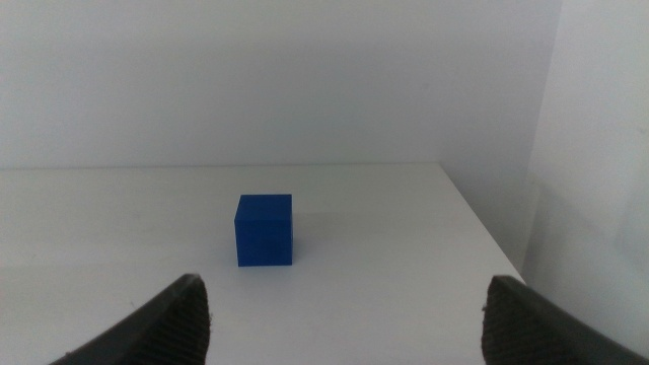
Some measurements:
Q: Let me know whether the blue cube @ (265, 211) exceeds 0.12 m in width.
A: No
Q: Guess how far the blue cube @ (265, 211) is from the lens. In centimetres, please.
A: 41.7
